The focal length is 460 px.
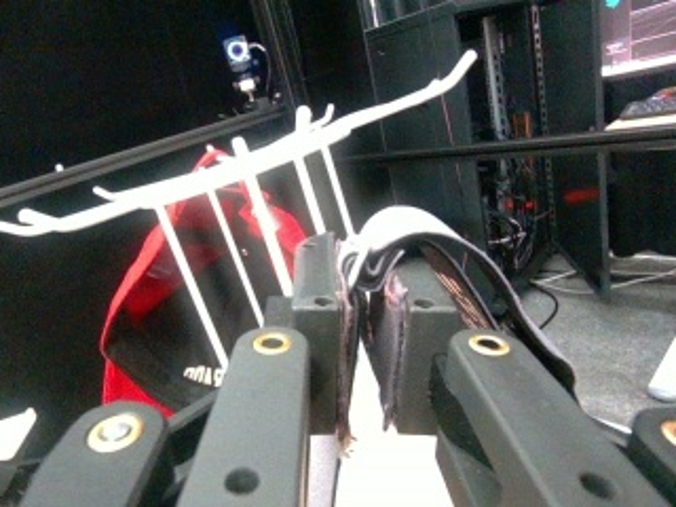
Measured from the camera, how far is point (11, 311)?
3.363 feet

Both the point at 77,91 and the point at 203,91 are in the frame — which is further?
the point at 203,91

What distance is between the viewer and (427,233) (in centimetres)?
10.0

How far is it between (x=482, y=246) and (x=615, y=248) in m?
0.747

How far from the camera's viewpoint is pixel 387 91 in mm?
1601

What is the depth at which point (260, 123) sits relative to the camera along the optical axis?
4.640 ft

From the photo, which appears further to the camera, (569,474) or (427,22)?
(427,22)

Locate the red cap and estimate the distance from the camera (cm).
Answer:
(167, 317), 40.0 cm

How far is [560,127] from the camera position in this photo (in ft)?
5.625

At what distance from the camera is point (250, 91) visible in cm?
140.6

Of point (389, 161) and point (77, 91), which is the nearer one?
point (77, 91)

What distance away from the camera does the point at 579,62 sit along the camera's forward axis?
144.0 centimetres

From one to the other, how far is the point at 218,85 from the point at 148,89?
0.723 ft

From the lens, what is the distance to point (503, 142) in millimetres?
1088

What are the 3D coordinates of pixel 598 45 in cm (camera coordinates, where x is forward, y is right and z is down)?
(132.5, 72.5, -58.2)

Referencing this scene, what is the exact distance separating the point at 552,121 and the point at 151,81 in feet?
4.738

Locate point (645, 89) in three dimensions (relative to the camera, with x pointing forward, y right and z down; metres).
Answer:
(1.385, 0.888, -0.476)

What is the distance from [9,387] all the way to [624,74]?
182.8cm
